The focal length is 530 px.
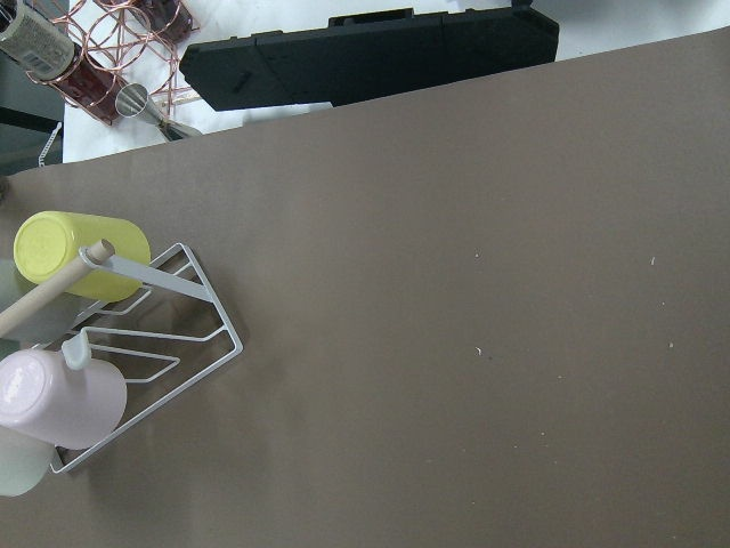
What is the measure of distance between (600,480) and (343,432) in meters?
0.216

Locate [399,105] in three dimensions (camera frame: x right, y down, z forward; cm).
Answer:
(3.4, -17.0, 52.7)

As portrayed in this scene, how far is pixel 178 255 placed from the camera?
1.795 ft

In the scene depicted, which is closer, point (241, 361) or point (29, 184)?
point (241, 361)

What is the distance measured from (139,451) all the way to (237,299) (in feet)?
0.577

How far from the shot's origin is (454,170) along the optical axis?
503 mm

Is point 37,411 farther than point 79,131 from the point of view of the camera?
No

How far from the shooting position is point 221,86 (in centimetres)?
59.6

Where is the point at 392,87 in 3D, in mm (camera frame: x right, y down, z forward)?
(30, -208, 581)

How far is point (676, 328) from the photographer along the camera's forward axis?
0.435 m

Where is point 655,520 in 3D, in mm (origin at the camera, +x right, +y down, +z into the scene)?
(226, 190, 412)

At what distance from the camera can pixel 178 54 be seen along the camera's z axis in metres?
0.719

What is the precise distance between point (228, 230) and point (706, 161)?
1.463 ft

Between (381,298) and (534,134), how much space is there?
0.209 meters

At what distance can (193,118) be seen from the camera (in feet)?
2.277

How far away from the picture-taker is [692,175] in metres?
0.455

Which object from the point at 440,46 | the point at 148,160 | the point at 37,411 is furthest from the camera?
the point at 148,160

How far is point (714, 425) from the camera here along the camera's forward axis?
0.416m

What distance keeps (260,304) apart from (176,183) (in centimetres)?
16.8

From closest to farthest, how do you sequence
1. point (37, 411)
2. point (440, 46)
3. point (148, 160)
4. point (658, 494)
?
point (37, 411) < point (658, 494) < point (440, 46) < point (148, 160)

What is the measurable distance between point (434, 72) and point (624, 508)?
43.8cm

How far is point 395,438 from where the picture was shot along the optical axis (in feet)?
1.536

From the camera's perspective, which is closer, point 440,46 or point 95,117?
point 440,46
